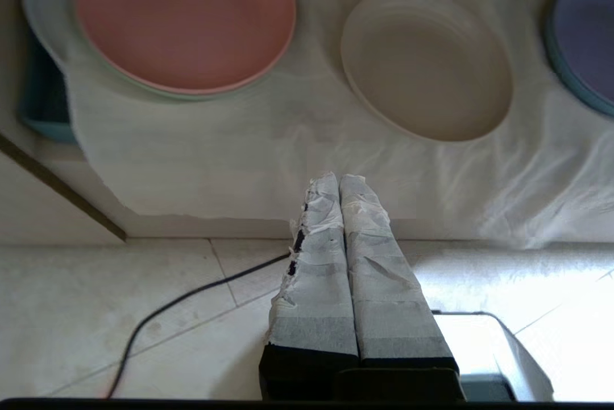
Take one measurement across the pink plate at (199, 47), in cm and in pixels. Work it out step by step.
Physical size ≈ 16.8 cm
Opposite edges: (95, 47), (286, 47)
Apparent size = 286 - 95 = 191 px
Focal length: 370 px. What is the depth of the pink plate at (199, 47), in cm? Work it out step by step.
Depth = focal length · physical size / apparent size = 370 · 16.8 / 191 = 32.5 cm
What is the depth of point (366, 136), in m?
0.390
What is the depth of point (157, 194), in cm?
42.5
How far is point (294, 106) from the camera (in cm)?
37.6
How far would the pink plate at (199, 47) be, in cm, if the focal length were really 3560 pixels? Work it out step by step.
Depth = focal length · physical size / apparent size = 3560 · 16.8 / 191 = 313.1 cm
